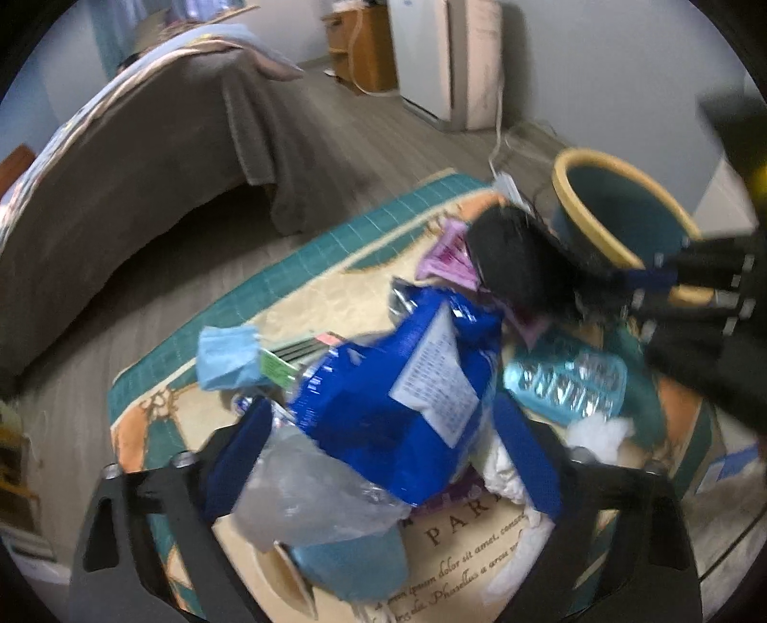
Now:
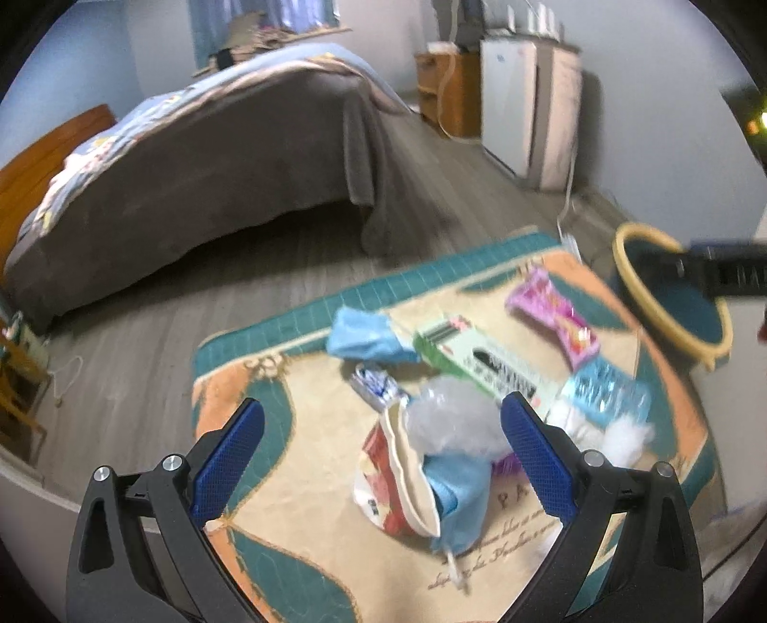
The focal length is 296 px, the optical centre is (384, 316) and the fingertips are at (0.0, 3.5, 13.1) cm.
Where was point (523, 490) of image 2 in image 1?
[459, 522]
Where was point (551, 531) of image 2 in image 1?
[505, 563]
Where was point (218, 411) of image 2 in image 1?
[130, 461]
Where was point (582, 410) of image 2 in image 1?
[532, 405]
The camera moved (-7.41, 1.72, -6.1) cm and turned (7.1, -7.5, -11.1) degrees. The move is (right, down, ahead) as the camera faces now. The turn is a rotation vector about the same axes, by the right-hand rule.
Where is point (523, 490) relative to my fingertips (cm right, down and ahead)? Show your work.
Same point in image 1: (459, 522)
Lens distortion: large, but it has little effect on this depth
Without the rotation = (459, 522) rotated by (-7.1, 7.5, 11.1) degrees = (460, 608)
Parallax in y = 608 - 490 = 118 px
Pixels from centre = 608 - 316 = 292 px
Depth = (focal length × move down - pixels from centre × move ahead) / parallax = (296 × 1.72 - 292 × (-6.1)) / 118 = (509.12 - (-1781.2)) / 118 = 2290.32 / 118 = 19.4 cm
Right of the camera ≈ 11.5 cm
Down from the camera ≈ 14.5 cm
Offset = (right, down, depth) - fingertips = (11.5, 14.5, 19.4) - (0.0, 3.5, 13.1) = (11.5, 11.0, 6.3) cm
Between the fingers? no
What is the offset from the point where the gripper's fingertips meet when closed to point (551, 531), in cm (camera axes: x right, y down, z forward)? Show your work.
Same point in image 1: (505, 563)
Lens distortion: too large to triangulate
Estimated depth ≈ 15.8 cm
Right of the camera ≈ 13.2 cm
Down from the camera ≈ 17.0 cm
Offset = (right, down, depth) - fingertips = (13.2, 17.0, 15.8) - (0.0, 3.5, 13.1) = (13.2, 13.5, 2.7) cm
Between the fingers? no
